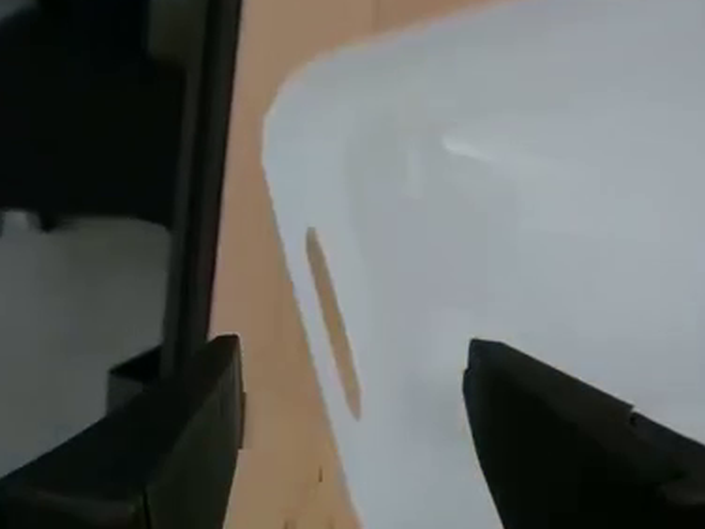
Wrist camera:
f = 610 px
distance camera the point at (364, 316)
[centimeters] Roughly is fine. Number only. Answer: 23
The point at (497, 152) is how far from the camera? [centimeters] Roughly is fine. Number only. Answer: 21
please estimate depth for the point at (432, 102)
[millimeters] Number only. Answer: 215
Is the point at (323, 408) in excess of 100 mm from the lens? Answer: yes
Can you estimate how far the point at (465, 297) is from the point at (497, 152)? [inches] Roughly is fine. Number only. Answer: 2
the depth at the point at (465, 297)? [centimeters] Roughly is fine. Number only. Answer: 22
